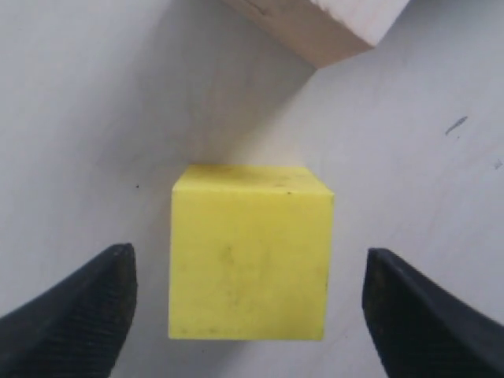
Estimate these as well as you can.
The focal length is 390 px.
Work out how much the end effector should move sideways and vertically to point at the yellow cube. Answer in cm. left: 0.2 / up: 0.6
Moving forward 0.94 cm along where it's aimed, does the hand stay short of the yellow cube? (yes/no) Yes
